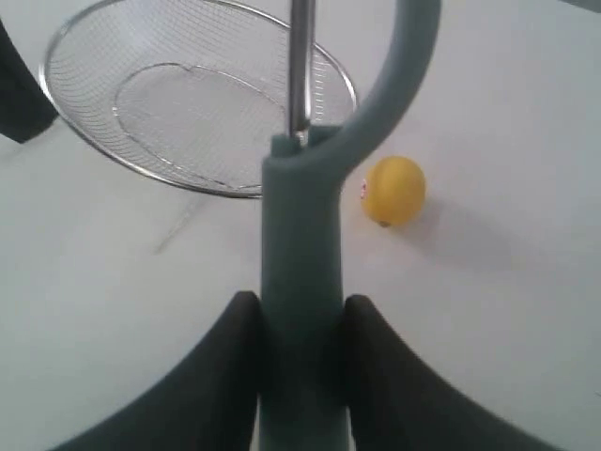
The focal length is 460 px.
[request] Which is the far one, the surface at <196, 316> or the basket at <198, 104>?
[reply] The basket at <198, 104>
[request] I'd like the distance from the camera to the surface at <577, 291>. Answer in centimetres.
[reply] 41.2 centimetres
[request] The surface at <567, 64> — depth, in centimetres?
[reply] 54.7 centimetres
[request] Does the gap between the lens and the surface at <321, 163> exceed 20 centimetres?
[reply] No
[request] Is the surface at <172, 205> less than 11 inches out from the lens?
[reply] No
